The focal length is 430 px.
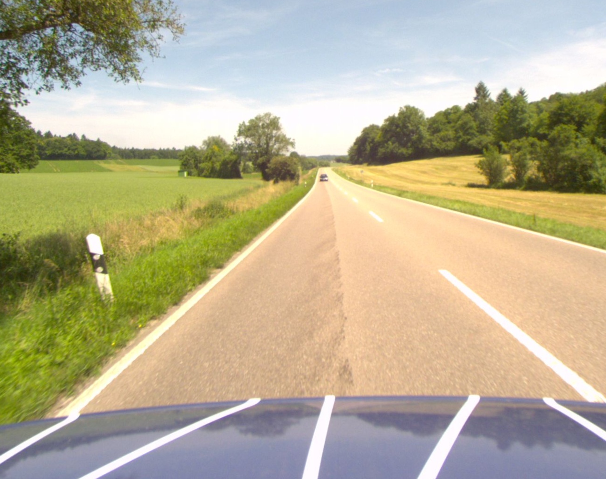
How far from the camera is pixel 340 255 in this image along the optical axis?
9.05m

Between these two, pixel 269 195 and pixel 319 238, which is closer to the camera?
pixel 319 238

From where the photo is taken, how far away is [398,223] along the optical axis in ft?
48.4

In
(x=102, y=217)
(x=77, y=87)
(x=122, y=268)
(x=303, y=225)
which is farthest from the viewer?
(x=102, y=217)

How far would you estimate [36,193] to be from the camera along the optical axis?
102 ft

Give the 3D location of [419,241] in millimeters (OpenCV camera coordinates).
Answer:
(2957, 26, 10630)

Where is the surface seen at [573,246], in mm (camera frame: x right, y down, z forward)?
(6180, 163, 9382)

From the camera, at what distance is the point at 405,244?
1028 cm

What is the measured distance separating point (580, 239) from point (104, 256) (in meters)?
11.2

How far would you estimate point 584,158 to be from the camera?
47.1 meters

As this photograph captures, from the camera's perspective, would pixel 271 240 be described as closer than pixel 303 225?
Yes

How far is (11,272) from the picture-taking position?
9460 mm

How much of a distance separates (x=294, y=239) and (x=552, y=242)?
6.50 meters

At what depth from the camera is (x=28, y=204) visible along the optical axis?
2286 cm

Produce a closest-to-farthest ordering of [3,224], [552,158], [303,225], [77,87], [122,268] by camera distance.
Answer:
[77,87]
[122,268]
[303,225]
[3,224]
[552,158]

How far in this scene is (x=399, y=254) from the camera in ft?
29.7

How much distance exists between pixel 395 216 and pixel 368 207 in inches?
189

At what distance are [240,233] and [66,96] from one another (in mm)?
5318

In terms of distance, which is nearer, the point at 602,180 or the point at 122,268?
the point at 122,268

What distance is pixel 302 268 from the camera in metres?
8.06

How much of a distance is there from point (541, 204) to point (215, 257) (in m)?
31.6

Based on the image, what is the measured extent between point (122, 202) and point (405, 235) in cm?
2250

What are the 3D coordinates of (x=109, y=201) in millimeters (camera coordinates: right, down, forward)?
(-12449, -2600, 28595)
